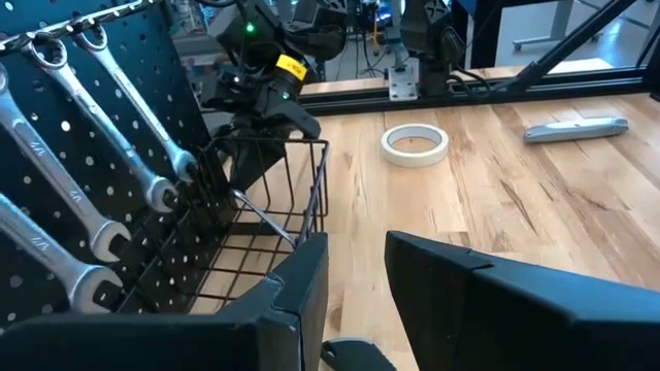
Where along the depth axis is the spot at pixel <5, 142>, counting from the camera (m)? 0.177 m
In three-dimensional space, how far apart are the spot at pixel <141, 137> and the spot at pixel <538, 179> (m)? 0.452 m
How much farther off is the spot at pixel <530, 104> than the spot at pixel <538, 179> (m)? 0.158 m
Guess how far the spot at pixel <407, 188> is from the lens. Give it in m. 0.452 m
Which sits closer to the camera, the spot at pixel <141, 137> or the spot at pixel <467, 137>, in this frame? the spot at pixel <141, 137>
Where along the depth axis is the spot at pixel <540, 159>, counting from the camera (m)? 0.461 m
